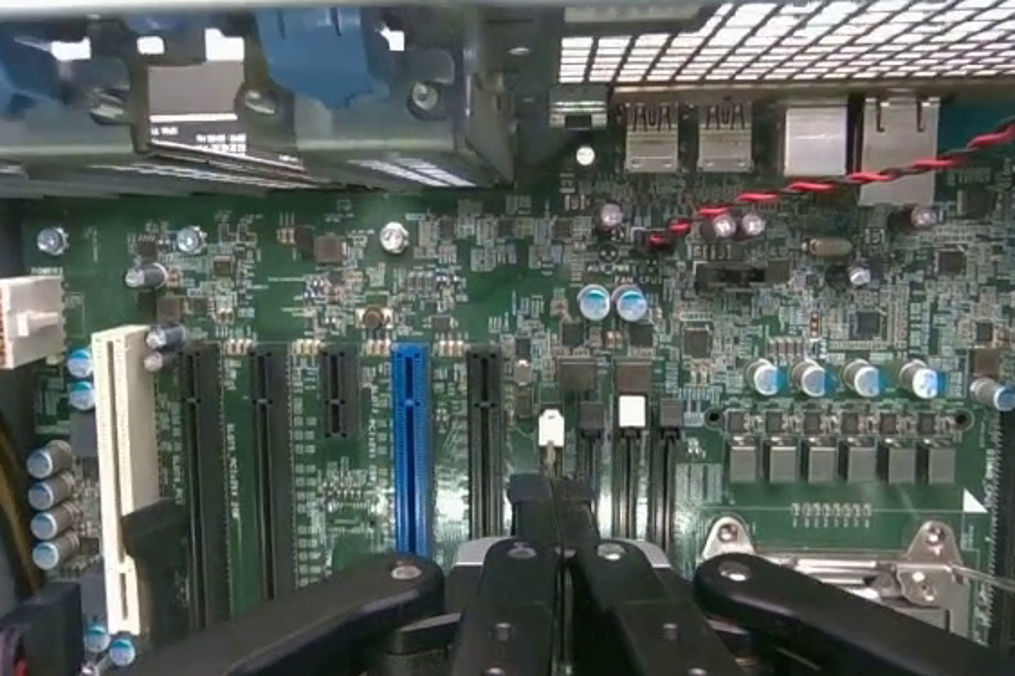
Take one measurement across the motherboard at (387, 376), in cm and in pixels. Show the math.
Real size ≈ 27.4 cm
Opposite edges: (40, 371), (1013, 387)
Size in pixels = √((1013 − 40)² + (387 − 371)²) = 973 px
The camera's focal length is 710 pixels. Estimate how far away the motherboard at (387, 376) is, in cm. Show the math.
Distance from the camera = focal length × real size ÷ size in pixels = 710 × 27.4 ÷ 973 = 20.0 cm
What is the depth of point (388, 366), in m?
0.203
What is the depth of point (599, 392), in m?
0.195
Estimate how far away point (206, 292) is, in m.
0.205
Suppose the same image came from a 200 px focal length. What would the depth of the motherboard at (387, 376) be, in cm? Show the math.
Distance from the camera = focal length × real size ÷ size in pixels = 200 × 27.4 ÷ 973 = 5.6 cm
